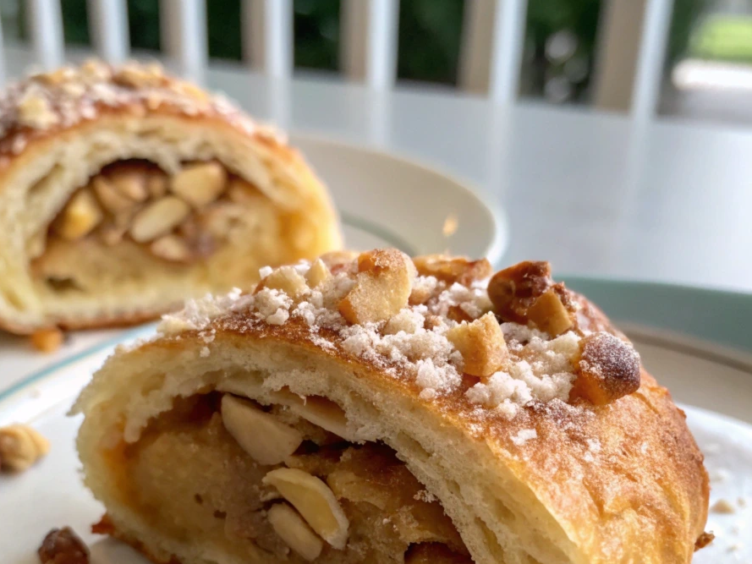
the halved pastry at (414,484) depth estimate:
0.225 m.
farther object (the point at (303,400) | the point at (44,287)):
The point at (44,287).
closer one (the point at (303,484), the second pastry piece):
The point at (303,484).
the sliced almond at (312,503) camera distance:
0.236 m.
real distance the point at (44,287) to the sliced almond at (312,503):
0.145 m.
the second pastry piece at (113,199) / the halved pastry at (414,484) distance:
0.159 m.
